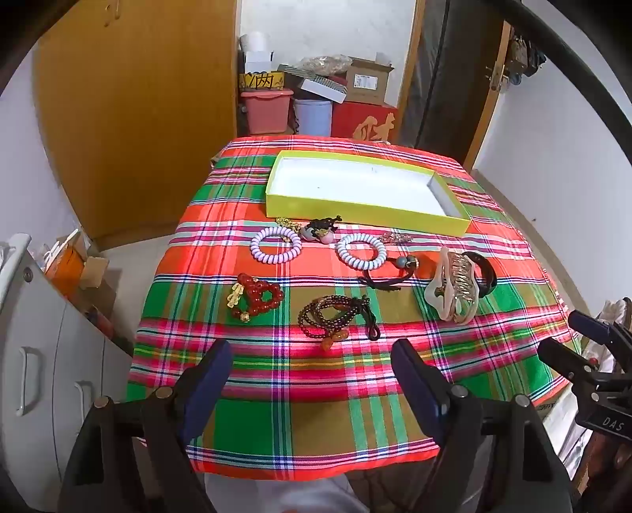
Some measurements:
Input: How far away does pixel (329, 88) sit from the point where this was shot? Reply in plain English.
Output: Pixel (329, 88) lies at roughly 85.2cm from the camera.
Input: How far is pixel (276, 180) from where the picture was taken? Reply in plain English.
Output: The range from the camera to pixel (276, 180) is 33.8cm.
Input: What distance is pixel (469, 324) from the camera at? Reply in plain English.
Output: The distance from the camera to pixel (469, 324) is 21.5cm.
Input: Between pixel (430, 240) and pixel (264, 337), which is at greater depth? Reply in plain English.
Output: Comparing how far pixel (430, 240) and pixel (264, 337) are from the camera, the farther is pixel (430, 240).
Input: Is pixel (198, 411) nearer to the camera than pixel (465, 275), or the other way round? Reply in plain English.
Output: For pixel (465, 275) versus pixel (198, 411), closer to the camera is pixel (198, 411).
